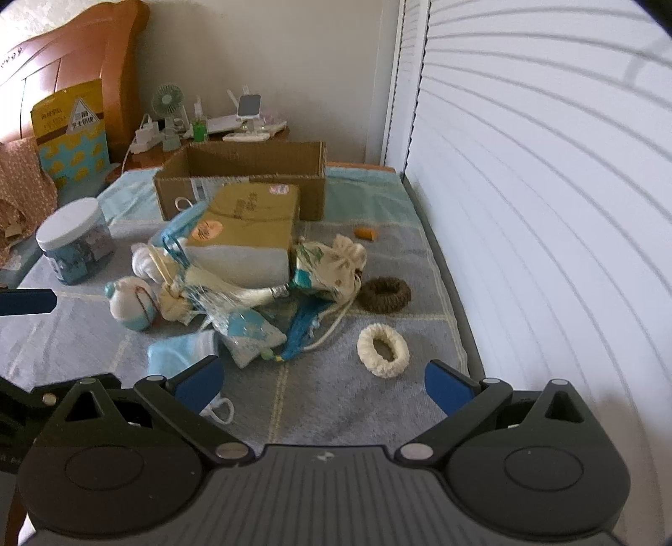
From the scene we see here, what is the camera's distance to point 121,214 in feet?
1.353

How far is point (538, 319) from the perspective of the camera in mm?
183

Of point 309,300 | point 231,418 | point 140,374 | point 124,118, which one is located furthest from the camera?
point 124,118

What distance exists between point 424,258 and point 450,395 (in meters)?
0.261

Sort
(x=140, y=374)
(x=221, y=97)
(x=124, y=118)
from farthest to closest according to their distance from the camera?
(x=221, y=97)
(x=124, y=118)
(x=140, y=374)

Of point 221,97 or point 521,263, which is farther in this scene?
point 221,97

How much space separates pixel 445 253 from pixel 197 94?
1.018 metres

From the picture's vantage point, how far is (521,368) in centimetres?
19.6

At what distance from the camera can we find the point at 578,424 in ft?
0.168

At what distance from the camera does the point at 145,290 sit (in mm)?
242

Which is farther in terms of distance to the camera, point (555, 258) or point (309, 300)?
point (309, 300)

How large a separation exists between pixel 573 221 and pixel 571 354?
81 mm

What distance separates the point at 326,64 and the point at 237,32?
326mm

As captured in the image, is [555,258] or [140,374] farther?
[140,374]

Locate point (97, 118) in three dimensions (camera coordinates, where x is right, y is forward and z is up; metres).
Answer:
(-0.711, 0.670, 0.529)

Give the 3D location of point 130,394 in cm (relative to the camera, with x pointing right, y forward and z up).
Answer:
(-5.7, 7.4, -3.1)

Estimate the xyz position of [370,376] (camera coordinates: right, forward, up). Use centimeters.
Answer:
(3.3, 23.2, -6.7)

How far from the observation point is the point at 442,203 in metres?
0.381

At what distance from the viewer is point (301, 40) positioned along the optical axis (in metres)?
0.773

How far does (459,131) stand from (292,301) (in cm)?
27.7

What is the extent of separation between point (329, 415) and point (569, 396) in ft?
0.552

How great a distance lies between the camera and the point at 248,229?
0.891 feet

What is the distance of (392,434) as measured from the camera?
0.648 feet
